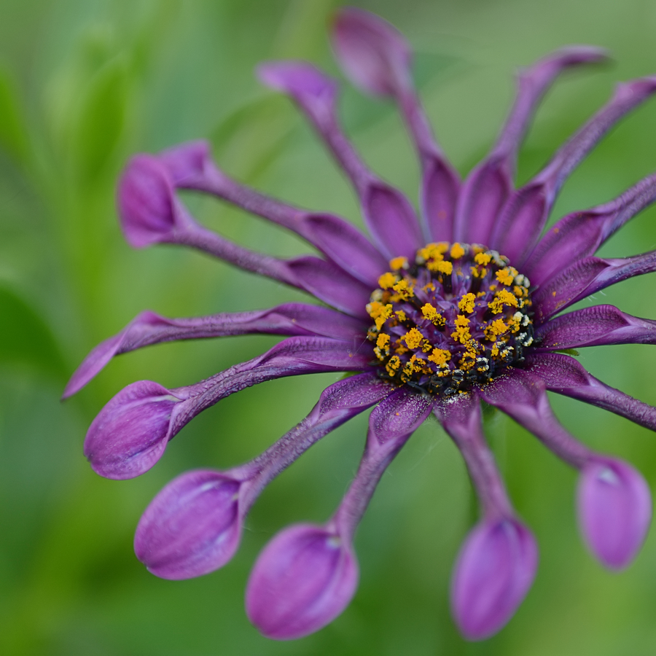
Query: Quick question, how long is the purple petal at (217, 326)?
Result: 2.2 centimeters
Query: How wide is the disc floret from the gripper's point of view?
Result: 1.3 centimeters
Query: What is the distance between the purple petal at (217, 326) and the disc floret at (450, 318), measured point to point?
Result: 1.9 centimeters
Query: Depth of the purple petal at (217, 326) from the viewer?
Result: 9.8 centimeters
